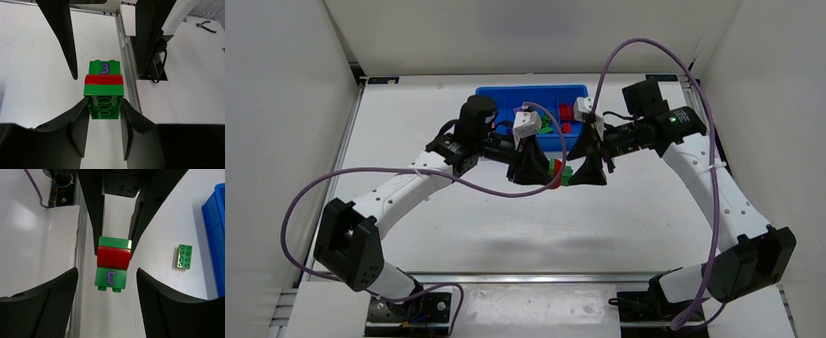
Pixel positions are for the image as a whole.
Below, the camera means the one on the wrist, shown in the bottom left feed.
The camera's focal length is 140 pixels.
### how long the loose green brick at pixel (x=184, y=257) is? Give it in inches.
2.6 inches

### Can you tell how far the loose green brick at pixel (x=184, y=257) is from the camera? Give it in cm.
36.0 centimetres

